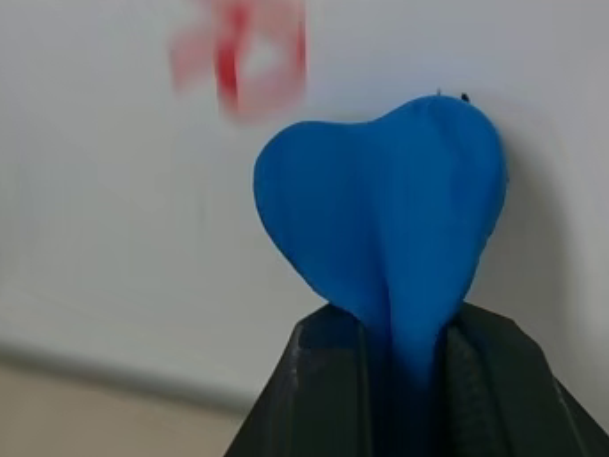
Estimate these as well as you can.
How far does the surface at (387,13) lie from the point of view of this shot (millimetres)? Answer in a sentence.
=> In camera coordinates, the surface at (387,13) has a depth of 97 mm.
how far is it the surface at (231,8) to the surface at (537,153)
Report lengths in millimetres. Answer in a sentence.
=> distance from the surface at (231,8) to the surface at (537,153) is roughly 50 mm
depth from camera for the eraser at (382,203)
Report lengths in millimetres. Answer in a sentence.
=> The eraser at (382,203) sits 93 mm from the camera.
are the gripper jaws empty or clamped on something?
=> They're clamped on a smooth blue piece.
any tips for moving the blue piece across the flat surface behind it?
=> Keep a firm grip and use light, even pressure so the dark jaws don't scrape the surface.
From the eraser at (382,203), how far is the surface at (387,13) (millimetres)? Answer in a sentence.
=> Taking depth into account, the eraser at (382,203) and the surface at (387,13) are 26 mm apart.
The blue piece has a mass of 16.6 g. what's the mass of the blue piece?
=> The blue piece has a mass of 16.6 g.
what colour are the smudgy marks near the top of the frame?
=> Red
